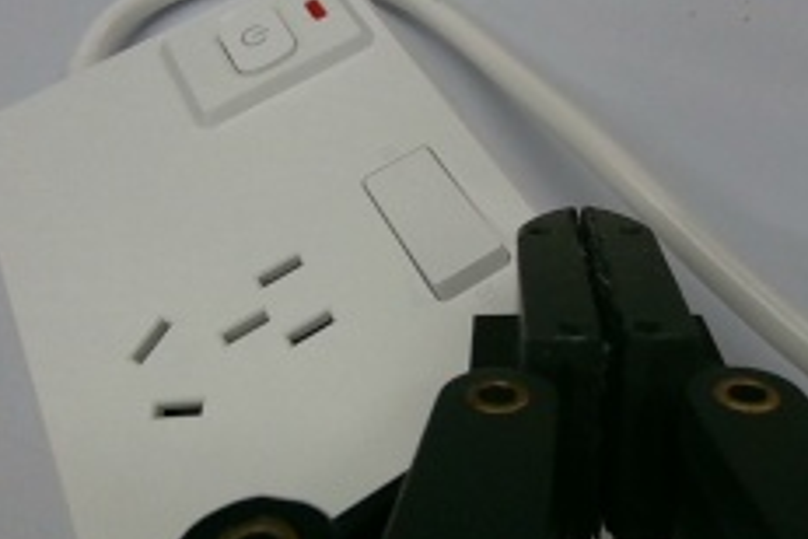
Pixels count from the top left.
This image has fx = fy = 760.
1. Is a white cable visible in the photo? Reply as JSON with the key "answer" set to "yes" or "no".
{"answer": "yes"}
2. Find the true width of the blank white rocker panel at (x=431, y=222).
approximately 1.3 cm
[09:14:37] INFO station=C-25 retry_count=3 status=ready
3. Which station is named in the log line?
The station in the log line is C-25.
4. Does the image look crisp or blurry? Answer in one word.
Blurry
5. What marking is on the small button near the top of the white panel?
A power symbol
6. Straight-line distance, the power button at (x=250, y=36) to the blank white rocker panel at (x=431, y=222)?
approximately 6.1 cm
